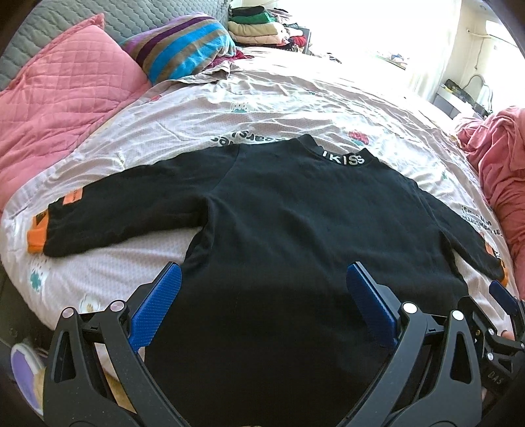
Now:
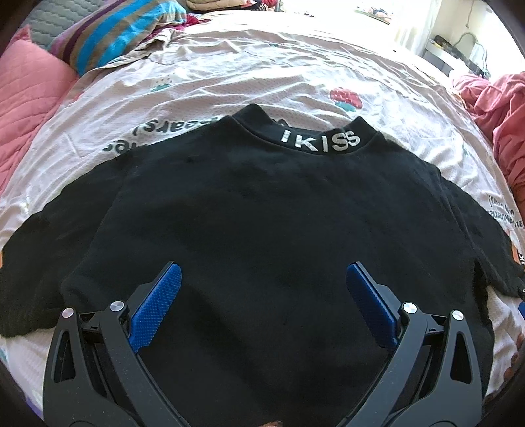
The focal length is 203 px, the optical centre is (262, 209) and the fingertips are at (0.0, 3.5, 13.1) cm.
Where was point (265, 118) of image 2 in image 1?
[314, 142]
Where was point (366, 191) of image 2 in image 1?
[365, 185]
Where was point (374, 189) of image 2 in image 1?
[370, 185]
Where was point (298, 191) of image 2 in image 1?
[331, 178]
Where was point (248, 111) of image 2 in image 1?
[305, 137]
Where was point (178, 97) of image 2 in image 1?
[256, 120]
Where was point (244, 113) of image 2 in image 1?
[303, 138]
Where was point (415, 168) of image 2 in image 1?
[398, 179]
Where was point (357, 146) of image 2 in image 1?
[362, 163]
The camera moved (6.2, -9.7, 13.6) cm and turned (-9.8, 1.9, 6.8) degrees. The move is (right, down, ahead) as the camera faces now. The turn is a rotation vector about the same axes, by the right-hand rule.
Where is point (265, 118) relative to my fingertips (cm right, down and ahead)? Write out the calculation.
Same point in image 1: (314, 142)
Lens distortion: too large to triangulate
Depth by eye ≈ 19.0 cm
Right of the camera ≈ 0.3 cm
Down from the camera ≈ -9.2 cm
Offset = (right, down, depth) − fingertips = (0.3, -9.2, 19.0) − (0.0, 3.5, 13.1) = (0.3, -12.7, 5.9) cm
Between the fingers? no
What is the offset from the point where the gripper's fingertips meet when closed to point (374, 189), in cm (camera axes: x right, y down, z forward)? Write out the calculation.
Same point in image 1: (370, 185)
Lens distortion: too large to triangulate
Depth by eye ≈ 16.7 cm
Right of the camera ≈ 10.5 cm
Down from the camera ≈ -1.8 cm
Offset = (right, down, depth) − fingertips = (10.5, -1.8, 16.7) − (0.0, 3.5, 13.1) = (10.5, -5.3, 3.6) cm
Between the fingers? no
